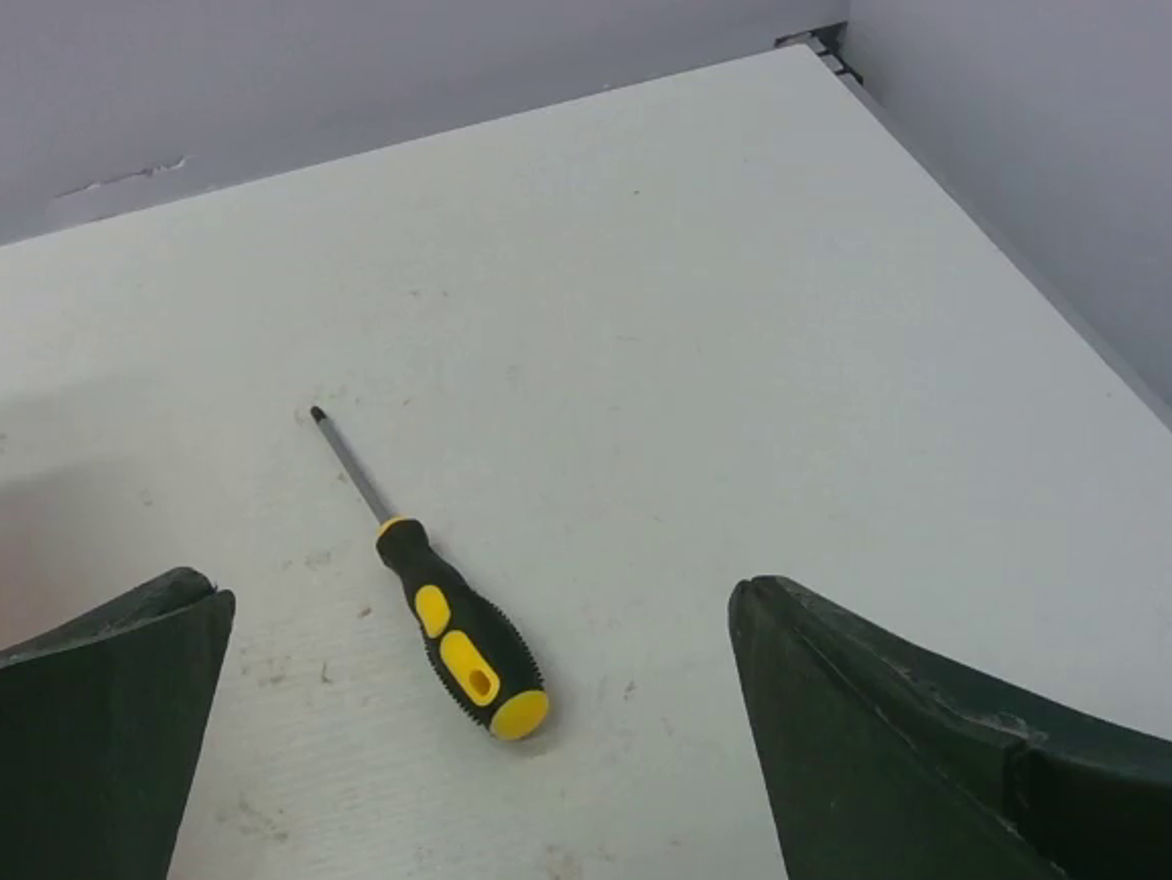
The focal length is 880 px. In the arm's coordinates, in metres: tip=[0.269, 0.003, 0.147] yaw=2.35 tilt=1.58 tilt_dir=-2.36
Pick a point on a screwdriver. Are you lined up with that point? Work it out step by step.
Screwdriver: pixel (476, 651)
Going straight down, the gripper lands at: (575, 863)
Gap right in the picture ≈ -0.024 m
Gap up in the picture ≈ 0.058 m
Picture right, in the arm's axes = (cos(yaw), sin(yaw)) = (cos(2.35), sin(2.35)) = (-0.703, 0.711)
Picture up, in the arm's axes = (-sin(yaw), cos(yaw)) = (-0.711, -0.703)
Move = gap right * picture right + gap up * picture up = -0.024 * (-0.703, 0.711) + 0.058 * (-0.711, -0.703) = (-0.024, -0.058) m
Goal = tip + move = (0.269, 0.003) + (-0.024, -0.058) = (0.245, -0.055) m
Length of the move = sqrt((-0.024)^2 + (-0.058)^2) = 0.063 m
Lined up (within 0.02 m)? 0.063 >= 0.02, so no
